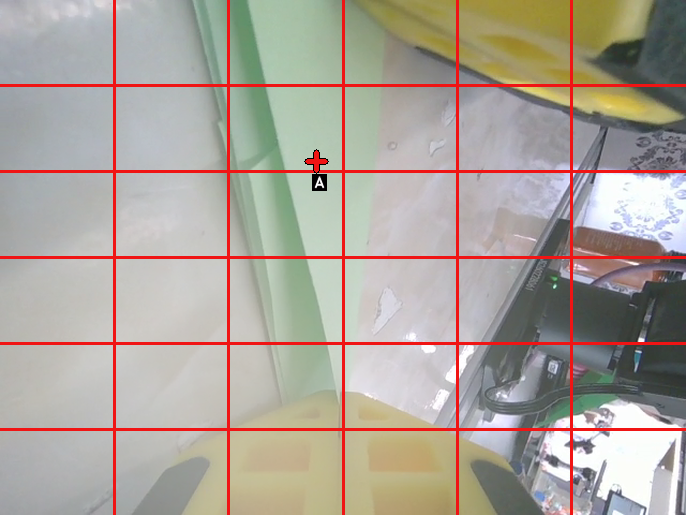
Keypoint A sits 2.2 inches from the gripper's fingertips.
